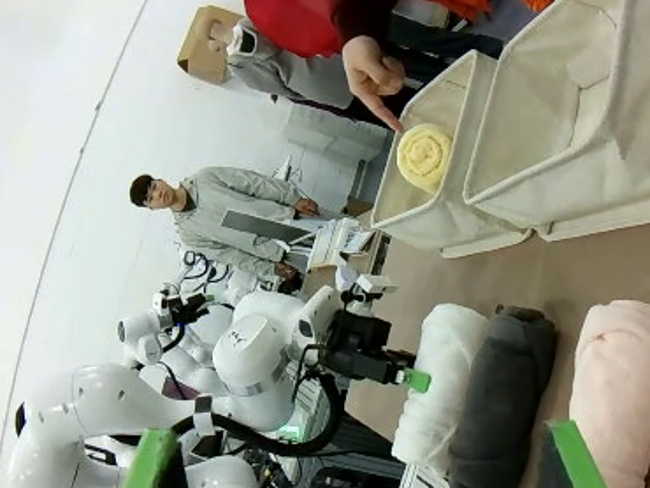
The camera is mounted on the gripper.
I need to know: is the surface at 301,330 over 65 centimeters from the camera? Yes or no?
yes
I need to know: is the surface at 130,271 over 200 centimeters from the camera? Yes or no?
yes
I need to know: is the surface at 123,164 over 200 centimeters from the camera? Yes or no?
yes
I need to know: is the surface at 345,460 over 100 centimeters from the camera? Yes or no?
yes
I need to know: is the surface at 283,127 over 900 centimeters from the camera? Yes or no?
no
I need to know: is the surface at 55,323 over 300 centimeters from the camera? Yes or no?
yes
